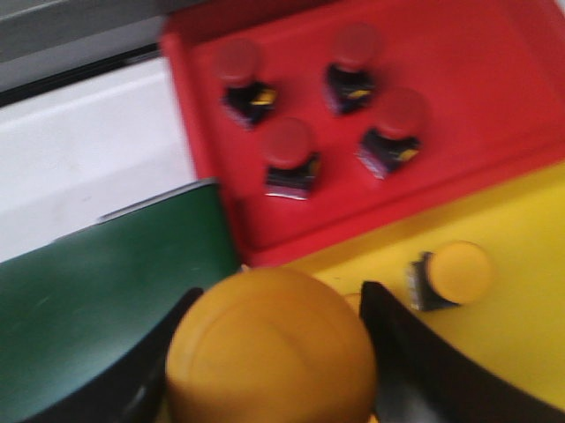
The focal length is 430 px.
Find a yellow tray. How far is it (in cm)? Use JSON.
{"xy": [510, 332], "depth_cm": 31.9}
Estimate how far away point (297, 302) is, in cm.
7.9
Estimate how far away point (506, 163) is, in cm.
32.9
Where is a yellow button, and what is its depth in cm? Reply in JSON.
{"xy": [460, 268], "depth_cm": 26.2}
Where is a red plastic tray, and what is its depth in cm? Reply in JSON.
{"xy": [485, 59], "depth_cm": 39.1}
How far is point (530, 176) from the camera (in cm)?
34.5
